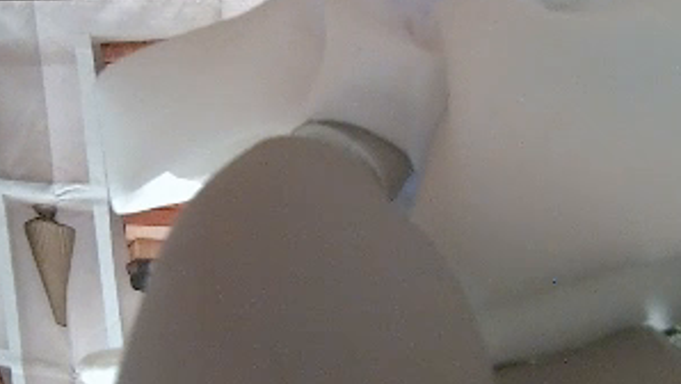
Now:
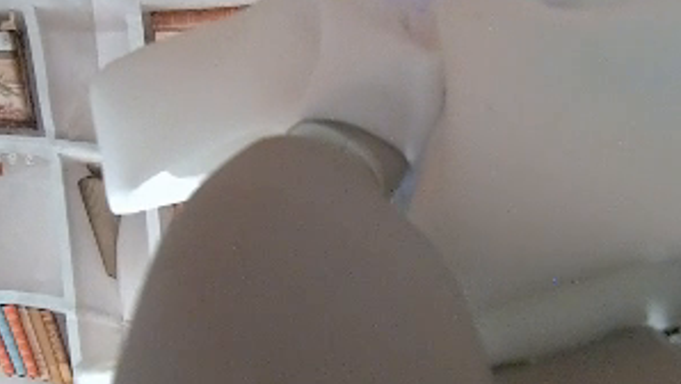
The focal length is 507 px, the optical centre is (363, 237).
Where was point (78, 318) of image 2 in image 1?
[25, 372]
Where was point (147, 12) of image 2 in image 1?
[97, 44]
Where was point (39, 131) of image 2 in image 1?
out of view
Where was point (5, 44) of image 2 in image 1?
out of view
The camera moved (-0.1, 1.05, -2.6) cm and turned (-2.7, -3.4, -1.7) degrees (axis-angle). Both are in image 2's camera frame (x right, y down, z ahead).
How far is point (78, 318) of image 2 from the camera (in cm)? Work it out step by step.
Match in image 1: (25, 372)
Lens distortion: small, but non-square pixels can throw off triangulation
Depth ≈ 69.6 cm
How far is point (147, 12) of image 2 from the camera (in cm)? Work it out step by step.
Match in image 1: (97, 44)
Lens distortion: small, but non-square pixels can throw off triangulation
Depth ≈ 56.8 cm
